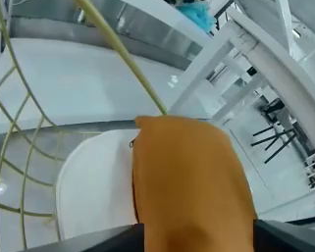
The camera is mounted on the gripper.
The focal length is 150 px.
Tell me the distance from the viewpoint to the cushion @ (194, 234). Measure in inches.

4.3

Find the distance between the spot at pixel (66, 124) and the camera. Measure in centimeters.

62.2

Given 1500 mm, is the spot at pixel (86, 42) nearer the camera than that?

yes

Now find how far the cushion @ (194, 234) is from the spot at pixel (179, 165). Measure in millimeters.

77

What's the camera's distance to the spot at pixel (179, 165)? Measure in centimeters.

16.4

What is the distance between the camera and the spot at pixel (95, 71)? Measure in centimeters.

83.3

